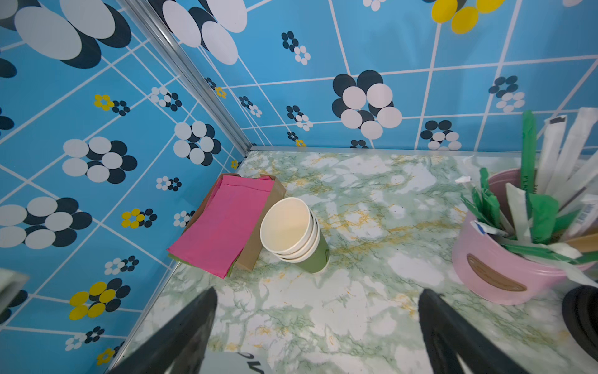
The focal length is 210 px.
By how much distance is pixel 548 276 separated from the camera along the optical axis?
0.677 ft

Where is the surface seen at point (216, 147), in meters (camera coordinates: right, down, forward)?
(-0.320, -0.114, 0.710)

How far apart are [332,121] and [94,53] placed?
0.544 metres

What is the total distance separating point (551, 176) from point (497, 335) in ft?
0.680

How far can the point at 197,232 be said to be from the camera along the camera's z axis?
1.643 ft

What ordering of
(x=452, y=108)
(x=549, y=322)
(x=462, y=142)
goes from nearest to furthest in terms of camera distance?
(x=549, y=322), (x=452, y=108), (x=462, y=142)

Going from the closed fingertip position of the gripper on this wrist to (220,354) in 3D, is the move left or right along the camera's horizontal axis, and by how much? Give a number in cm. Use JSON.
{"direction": "left", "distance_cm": 16.6}

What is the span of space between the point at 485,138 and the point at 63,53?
874 mm

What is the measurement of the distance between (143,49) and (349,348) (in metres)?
0.747

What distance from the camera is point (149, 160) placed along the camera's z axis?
547 mm

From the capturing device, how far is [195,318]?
88 mm

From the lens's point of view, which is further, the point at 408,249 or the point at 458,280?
the point at 408,249

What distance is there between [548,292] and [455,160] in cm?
25.0

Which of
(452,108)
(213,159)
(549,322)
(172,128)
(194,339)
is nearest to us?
(194,339)

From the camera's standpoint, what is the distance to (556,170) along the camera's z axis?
0.211m

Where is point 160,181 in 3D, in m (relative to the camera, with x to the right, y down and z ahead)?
(-0.416, -0.004, 0.576)

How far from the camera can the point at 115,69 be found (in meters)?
0.473

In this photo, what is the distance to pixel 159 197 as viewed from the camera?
0.578m

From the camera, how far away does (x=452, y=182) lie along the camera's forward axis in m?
0.421

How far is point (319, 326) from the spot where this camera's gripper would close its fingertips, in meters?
0.314

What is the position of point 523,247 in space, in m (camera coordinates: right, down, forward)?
(0.192, 0.055, 0.188)

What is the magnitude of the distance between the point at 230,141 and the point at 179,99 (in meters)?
0.200

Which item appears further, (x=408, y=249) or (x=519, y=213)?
(x=408, y=249)

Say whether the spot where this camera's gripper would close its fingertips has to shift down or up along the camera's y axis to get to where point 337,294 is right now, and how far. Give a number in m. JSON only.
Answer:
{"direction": "down", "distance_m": 0.135}

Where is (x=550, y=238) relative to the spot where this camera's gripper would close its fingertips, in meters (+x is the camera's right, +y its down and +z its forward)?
(0.212, -0.004, 0.089)

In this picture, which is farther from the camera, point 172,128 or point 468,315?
point 172,128

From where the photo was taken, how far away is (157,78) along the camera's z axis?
544 mm
